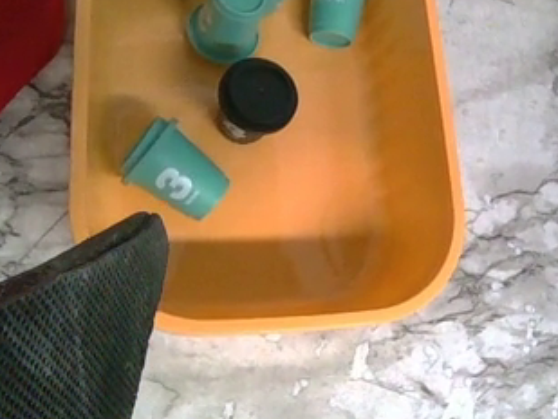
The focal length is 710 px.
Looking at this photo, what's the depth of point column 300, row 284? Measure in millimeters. 344 mm
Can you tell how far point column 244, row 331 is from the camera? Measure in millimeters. 269 mm
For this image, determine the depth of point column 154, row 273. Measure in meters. 0.151 m
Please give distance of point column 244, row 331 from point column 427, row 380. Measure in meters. 0.128 m
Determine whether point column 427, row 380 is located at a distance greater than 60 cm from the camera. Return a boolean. false
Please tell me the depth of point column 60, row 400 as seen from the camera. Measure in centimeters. 11.1 cm
